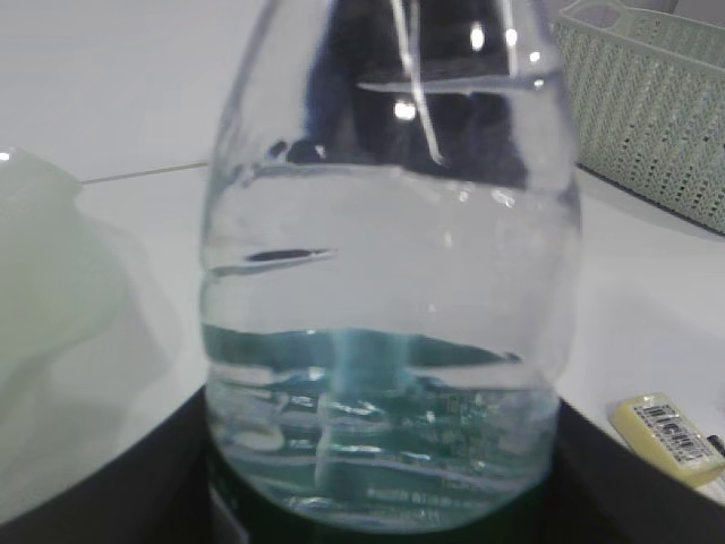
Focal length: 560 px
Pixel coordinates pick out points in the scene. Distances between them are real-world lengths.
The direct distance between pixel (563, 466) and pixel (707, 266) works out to 11.5 inches.
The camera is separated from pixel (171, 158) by 13.3 inches.
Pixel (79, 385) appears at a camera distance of 7.6 inches.
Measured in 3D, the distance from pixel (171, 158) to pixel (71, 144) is 2.3 inches.
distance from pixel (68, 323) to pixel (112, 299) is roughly 1.0 inches
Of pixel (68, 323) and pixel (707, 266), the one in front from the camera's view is pixel (68, 323).
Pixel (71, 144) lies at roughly 13.2 inches from the camera.
